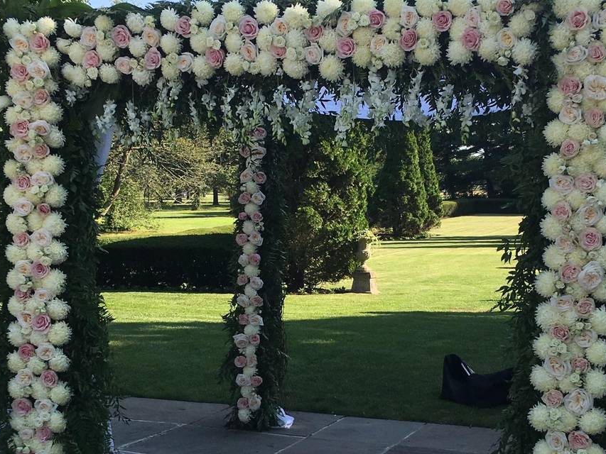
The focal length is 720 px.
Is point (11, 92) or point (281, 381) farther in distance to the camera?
point (281, 381)

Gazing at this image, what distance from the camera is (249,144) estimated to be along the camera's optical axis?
185 inches

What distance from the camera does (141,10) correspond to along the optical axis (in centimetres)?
414

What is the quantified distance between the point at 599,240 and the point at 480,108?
3.06 ft

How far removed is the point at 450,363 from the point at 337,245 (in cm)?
711

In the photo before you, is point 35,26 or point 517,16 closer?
point 517,16

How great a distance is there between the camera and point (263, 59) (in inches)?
149

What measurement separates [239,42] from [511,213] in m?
43.6

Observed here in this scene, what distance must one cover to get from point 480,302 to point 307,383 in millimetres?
6465

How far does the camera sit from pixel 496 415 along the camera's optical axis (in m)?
6.13

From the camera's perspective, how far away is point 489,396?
6.39m

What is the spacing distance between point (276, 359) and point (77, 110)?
8.34ft

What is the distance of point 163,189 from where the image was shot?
22.6 m

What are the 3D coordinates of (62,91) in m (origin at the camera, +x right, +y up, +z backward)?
(-1.44, 0.81, -4.29)

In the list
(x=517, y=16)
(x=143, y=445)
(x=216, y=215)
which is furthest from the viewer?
(x=216, y=215)

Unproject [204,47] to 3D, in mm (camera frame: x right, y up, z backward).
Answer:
(-538, 977, -3915)

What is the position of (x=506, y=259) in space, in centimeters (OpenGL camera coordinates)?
(100, -16, -353)

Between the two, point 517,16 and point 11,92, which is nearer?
point 517,16

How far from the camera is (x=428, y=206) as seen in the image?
31349mm

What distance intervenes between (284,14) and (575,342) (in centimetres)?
219

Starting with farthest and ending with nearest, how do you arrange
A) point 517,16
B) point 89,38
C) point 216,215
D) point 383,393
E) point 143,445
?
point 216,215
point 383,393
point 143,445
point 89,38
point 517,16

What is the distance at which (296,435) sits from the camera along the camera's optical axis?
560 centimetres

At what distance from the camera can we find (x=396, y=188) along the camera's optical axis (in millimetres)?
29209
